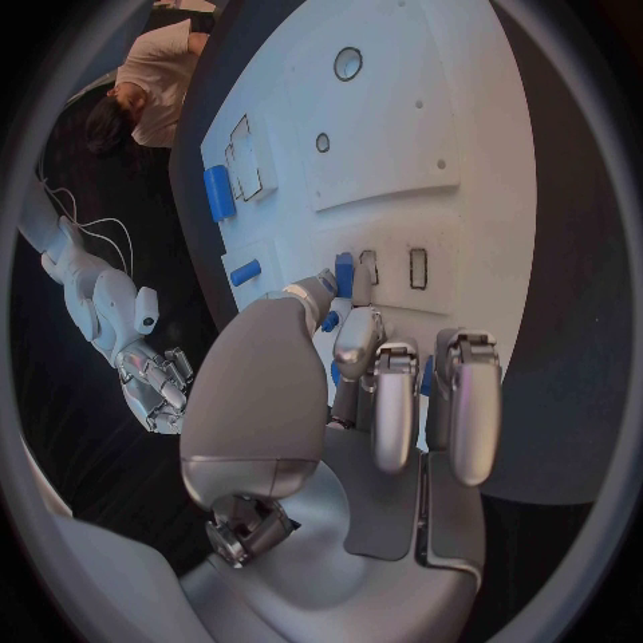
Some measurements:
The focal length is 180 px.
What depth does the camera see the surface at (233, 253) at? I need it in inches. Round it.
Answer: ~9in
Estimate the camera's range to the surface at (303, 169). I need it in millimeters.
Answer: ~135mm
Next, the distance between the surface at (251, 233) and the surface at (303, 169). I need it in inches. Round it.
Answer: ~4in
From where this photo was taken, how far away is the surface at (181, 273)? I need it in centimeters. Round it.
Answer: ~47cm
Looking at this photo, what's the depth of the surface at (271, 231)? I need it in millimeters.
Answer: ~188mm
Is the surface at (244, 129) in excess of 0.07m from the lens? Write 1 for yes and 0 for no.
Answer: 1
